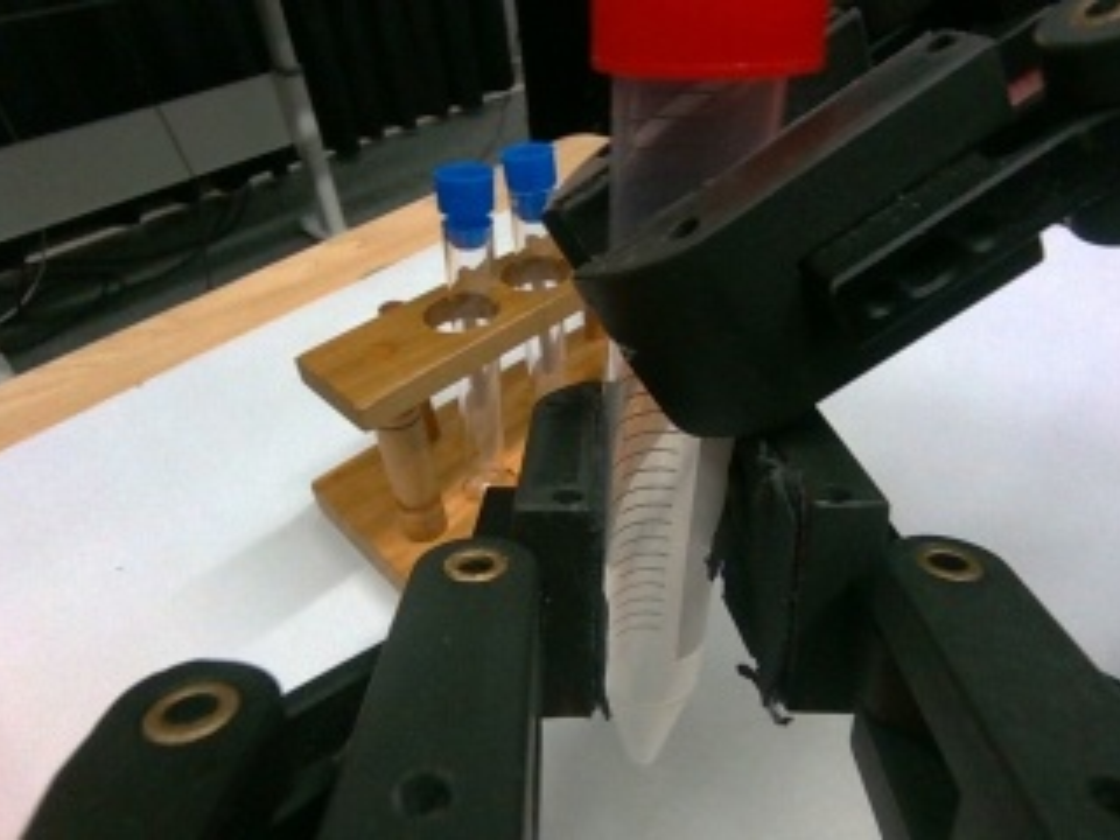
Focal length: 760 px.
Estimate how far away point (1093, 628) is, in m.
0.229
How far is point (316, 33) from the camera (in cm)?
201.7
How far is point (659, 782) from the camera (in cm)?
20.1
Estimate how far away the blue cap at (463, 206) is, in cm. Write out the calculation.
Physical size ≈ 2.2 cm
Edge pixels: (463, 162), (463, 246)
Apparent size = 246 − 162 = 84 px
Depth = focal length × physical size ÷ apparent size = 760 × 2.2 ÷ 84 = 19.9 cm
